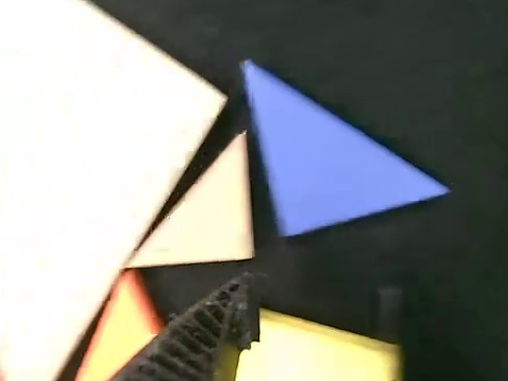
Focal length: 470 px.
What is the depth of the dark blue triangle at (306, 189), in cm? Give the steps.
Physical span ≈ 3.9 cm
Edge pixels: (278, 233), (348, 124)
Apparent span = √((348 − 278)² + (233 − 124)²) = 130 px
Depth = focal length × physical span ÷ apparent span = 470 × 3.9 ÷ 130 = 14.1 cm
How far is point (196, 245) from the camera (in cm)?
13.5
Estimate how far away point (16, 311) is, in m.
0.134
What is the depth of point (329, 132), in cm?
12.9
